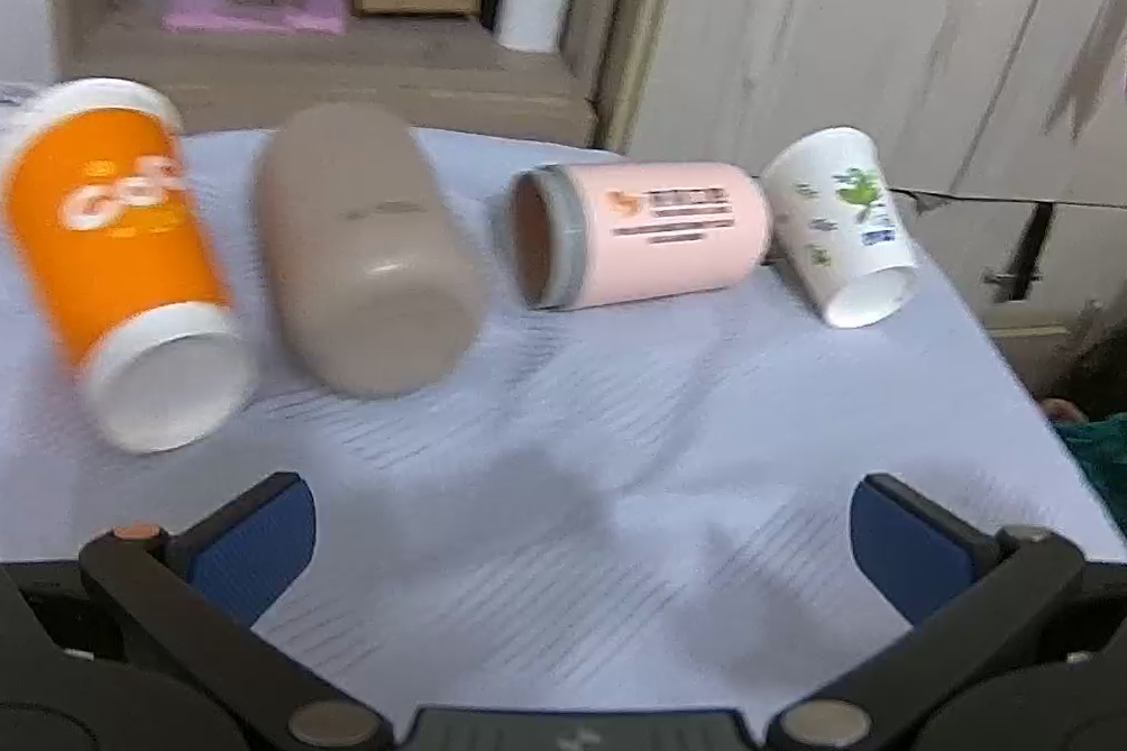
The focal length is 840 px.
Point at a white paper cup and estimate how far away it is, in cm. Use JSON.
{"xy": [841, 234], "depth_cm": 38.0}
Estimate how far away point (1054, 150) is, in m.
0.832
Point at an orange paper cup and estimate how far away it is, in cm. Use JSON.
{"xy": [92, 198], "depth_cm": 25.8}
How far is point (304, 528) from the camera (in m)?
0.131
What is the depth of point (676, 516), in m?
0.289
